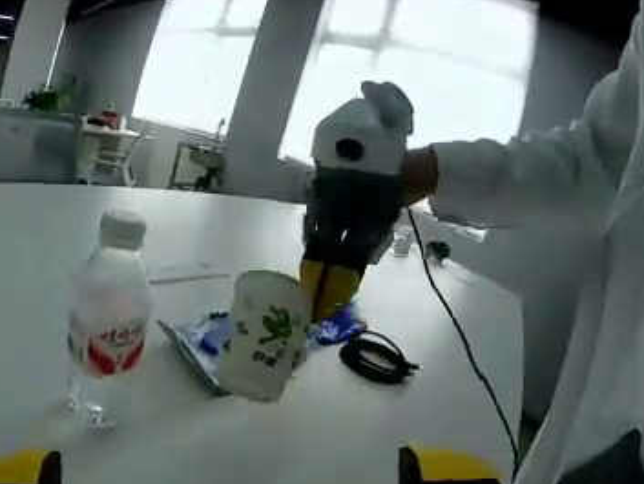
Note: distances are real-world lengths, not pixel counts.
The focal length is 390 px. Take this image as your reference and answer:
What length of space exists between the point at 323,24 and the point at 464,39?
47.01 inches

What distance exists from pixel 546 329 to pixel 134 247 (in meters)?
2.527

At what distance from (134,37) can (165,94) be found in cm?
131.4

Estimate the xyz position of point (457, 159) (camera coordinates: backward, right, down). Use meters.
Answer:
(-0.363, 0.137, -0.083)

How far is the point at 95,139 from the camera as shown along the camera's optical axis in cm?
308.1

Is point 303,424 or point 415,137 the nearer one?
point 303,424

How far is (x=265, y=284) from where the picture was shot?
268mm

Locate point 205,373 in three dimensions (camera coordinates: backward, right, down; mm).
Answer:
(-355, -114, 131)

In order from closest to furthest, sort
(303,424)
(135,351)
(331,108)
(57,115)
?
(135,351) < (303,424) < (57,115) < (331,108)

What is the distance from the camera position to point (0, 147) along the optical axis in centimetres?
108.7

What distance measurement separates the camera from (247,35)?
3.356 metres

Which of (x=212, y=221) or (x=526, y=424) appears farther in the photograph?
(x=526, y=424)

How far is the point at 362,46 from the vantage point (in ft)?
9.128

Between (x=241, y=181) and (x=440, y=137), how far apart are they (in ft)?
5.726

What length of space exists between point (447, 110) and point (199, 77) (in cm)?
254.8

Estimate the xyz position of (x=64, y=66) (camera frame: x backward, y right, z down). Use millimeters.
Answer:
(-4794, -3949, -3065)

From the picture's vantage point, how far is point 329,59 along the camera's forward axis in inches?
115.40

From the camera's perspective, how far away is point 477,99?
238.2cm

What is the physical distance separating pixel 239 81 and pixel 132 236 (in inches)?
140.60

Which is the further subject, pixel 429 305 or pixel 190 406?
pixel 429 305

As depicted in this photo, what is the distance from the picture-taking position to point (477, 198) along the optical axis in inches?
14.49

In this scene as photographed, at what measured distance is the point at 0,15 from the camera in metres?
3.512

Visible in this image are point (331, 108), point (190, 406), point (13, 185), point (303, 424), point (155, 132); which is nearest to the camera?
point (190, 406)
